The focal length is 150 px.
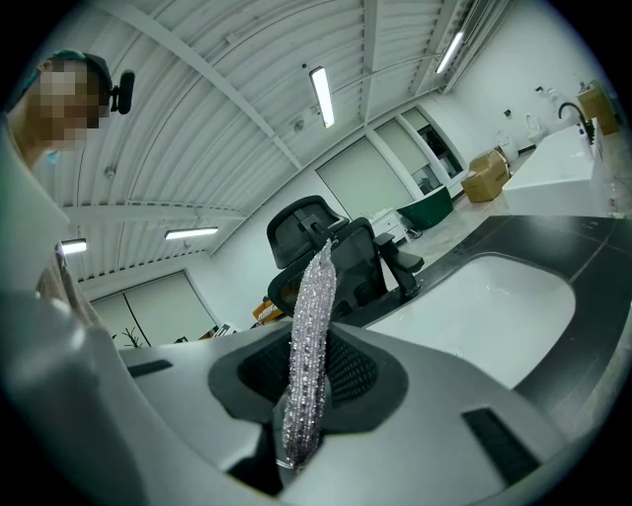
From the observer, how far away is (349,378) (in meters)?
0.07

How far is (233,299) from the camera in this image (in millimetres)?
4116

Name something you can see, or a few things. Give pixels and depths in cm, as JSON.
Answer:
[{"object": "cloth", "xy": [311, 327], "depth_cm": 8.9}]

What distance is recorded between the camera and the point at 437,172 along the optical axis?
286.3 centimetres

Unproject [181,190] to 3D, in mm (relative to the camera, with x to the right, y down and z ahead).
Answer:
(-2058, -922, 1756)

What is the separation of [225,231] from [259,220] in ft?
3.56

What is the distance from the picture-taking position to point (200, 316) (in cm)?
319.8

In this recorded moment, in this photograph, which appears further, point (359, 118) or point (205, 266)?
point (205, 266)

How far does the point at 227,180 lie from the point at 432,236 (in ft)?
12.47

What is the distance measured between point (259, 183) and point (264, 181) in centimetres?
13.1

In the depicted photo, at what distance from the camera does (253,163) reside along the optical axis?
2.41 metres

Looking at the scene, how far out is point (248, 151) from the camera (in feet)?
6.80

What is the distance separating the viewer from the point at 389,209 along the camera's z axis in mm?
2773

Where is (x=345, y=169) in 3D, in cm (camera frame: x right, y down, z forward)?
(74.5, -195.3, 332.9)

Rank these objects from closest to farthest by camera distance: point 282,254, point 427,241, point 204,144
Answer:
point 282,254, point 204,144, point 427,241

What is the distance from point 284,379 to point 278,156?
3.33m

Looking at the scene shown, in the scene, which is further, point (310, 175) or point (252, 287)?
point (252, 287)

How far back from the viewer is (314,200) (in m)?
0.58
